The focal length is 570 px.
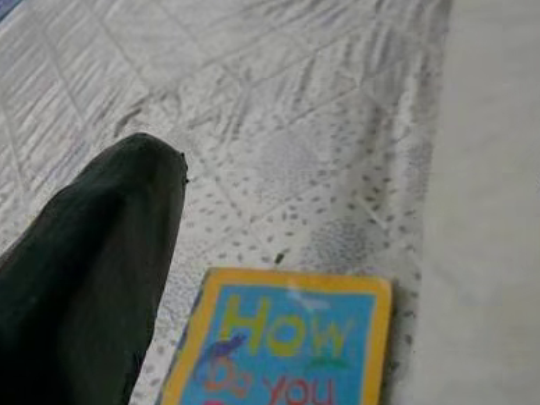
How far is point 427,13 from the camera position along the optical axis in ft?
2.244

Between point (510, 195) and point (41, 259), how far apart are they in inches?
11.55

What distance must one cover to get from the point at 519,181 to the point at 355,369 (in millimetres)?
191

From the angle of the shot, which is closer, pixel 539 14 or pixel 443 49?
pixel 539 14

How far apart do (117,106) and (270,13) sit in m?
0.252

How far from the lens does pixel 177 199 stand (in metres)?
0.103

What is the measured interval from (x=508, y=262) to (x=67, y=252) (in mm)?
270

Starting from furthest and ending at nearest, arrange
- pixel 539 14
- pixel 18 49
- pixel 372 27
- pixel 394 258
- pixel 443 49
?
pixel 18 49 → pixel 372 27 → pixel 443 49 → pixel 394 258 → pixel 539 14

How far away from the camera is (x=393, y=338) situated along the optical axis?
1.443 ft

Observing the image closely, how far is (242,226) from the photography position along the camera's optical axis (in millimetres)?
559

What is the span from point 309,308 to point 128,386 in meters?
0.393

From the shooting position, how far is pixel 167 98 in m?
0.753

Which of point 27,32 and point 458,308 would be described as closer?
point 458,308

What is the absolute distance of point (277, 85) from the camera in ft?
2.264

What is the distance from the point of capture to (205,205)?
59.6 cm

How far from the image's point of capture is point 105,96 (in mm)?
811

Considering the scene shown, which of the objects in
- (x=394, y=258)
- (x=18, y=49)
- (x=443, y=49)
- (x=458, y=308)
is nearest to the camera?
(x=458, y=308)

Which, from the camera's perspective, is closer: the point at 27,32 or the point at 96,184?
the point at 96,184

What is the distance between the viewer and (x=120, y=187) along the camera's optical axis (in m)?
0.081

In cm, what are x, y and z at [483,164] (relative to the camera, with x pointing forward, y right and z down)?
(34.1, 13.1, -2.3)

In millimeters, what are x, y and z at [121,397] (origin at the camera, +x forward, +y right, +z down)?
(82, -20, 26)

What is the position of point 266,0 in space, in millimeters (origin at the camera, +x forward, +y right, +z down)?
(840, -6, -303)

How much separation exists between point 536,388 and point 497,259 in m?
0.068
